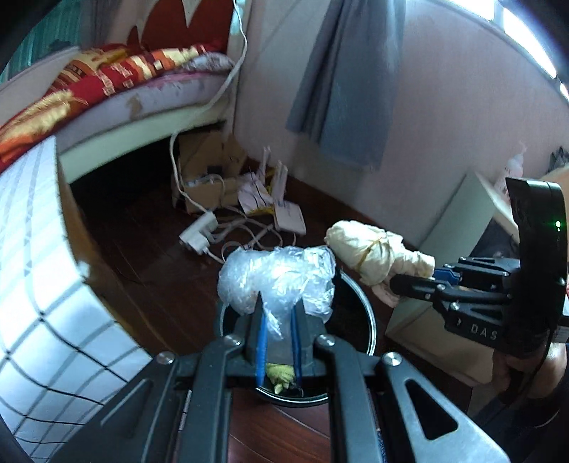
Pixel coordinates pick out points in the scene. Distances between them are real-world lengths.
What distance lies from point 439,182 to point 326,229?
1.503 ft

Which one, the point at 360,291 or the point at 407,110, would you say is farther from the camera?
the point at 407,110

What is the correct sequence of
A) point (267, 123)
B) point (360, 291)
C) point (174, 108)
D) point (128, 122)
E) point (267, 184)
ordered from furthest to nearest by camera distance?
point (267, 184) → point (267, 123) → point (174, 108) → point (128, 122) → point (360, 291)

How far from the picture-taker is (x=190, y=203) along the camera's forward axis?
0.713m

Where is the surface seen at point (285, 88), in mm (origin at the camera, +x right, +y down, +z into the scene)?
(28, -584, 676)

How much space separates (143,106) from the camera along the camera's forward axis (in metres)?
0.483

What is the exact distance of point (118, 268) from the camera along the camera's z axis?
0.558 m

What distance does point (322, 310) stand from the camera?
12.2 cm

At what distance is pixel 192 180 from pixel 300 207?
482 mm

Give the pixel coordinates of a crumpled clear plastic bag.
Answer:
(280, 277)

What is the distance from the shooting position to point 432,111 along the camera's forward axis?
0.439m

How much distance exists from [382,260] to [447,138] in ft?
2.024

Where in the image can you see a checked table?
(39,285)

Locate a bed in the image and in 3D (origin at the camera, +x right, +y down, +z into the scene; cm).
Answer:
(149, 85), at (-39.6, -48.5, 44.9)

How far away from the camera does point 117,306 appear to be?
388 millimetres

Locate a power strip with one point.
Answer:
[199, 237]

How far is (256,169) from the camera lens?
973mm

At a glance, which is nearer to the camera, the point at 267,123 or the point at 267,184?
the point at 267,123

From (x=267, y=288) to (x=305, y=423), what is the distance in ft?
1.515

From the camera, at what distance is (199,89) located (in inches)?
24.17

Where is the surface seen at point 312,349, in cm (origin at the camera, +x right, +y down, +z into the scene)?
(1.4, 4.2, 7.8)
